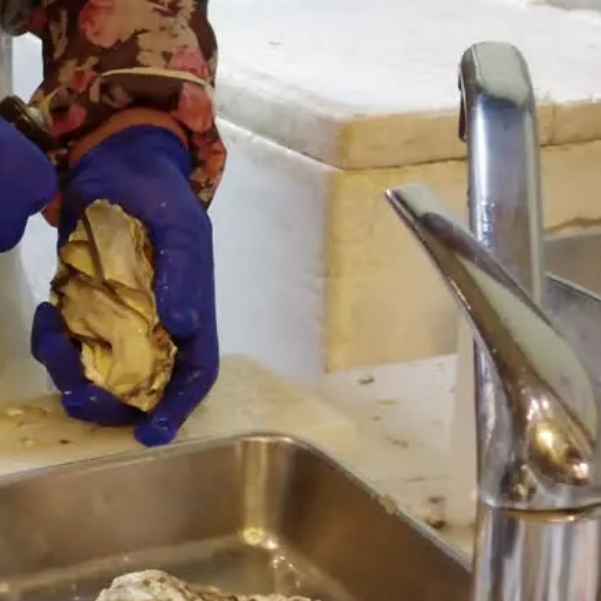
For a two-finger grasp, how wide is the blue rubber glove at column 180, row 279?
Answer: I'd put it at 9.7 cm.
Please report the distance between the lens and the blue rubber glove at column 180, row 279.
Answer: Roughly 136.0 cm from the viewpoint.
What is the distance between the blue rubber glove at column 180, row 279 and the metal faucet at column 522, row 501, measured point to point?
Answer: ~48.2 cm
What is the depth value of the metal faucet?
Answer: Looks like 90.8 cm.
